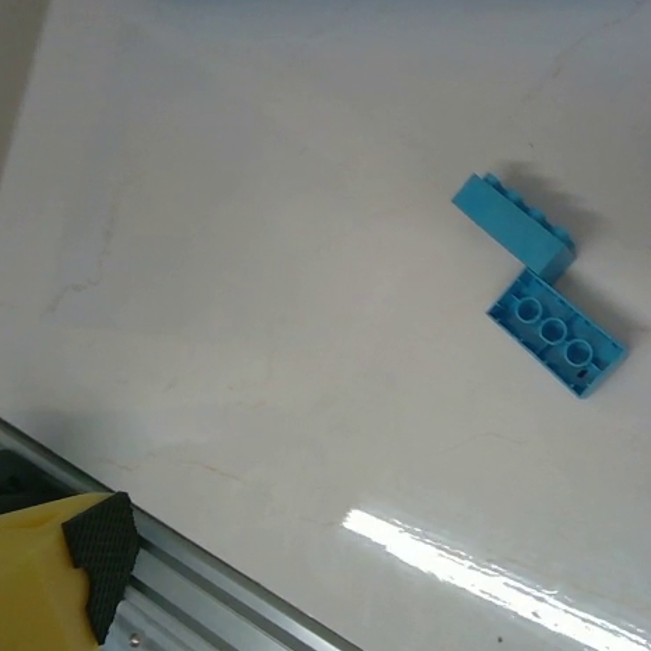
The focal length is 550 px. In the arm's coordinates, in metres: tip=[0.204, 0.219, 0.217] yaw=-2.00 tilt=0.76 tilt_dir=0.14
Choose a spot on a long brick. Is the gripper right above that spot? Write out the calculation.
Long brick: at (516, 233)
Spot straight below the gripper: (582, 451)
Error right in the image: about -0.023 m
Error up in the image: about 0.106 m
Image right, in the arm's axes = (cos(yaw), sin(yaw)) = (cos(-2.00), sin(-2.00)) = (-0.416, -0.909)
Image up, in the arm's axes = (-sin(yaw), cos(yaw)) = (0.909, -0.416)
Move = error right * image right + error up * image up = -0.023 * (-0.416, -0.909) + 0.106 * (0.909, -0.416) = (0.106, -0.023) m
New position = tip + move = (0.204, 0.219) + (0.106, -0.023) = (0.310, 0.196) m
Distance to move = sqrt(0.106^2 + (-0.023)^2) = 0.108 m
Lined up (within 0.02 m)? 0.108 >= 0.02, so no
